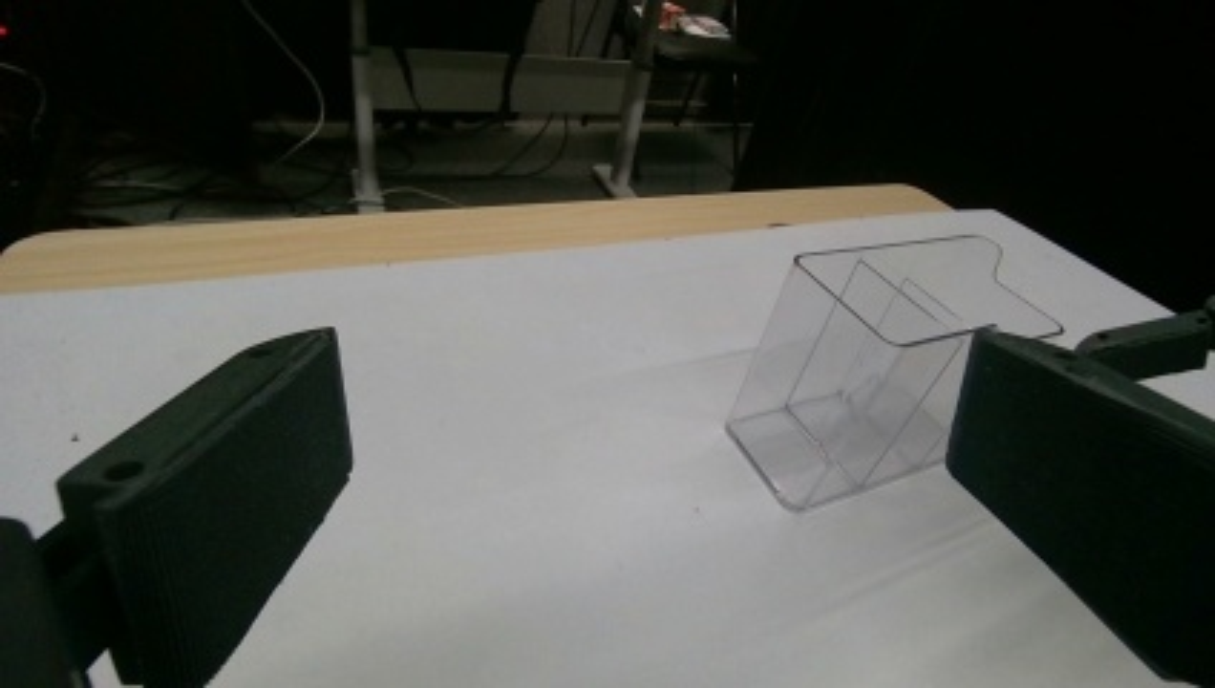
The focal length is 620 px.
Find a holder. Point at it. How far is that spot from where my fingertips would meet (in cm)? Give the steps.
Where the fingertips would meet: at (660, 385), depth: about 11.4 cm
Holder: at (872, 388), depth: about 23.6 cm
Forward = object depth - fingertip depth = 23.6 - 11.4 = 12.2 cm
Right of the fingertips: about 9.1 cm
Down from the fingertips: about 0.9 cm
Total distance = sqrt(forward^2 + right^2 + down^2) = sqrt(12.2^2 + 9.1^2 + 0.9^2) = 15.2 cm
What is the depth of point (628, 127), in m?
1.794
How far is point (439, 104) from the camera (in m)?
1.562
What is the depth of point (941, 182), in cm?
124.4
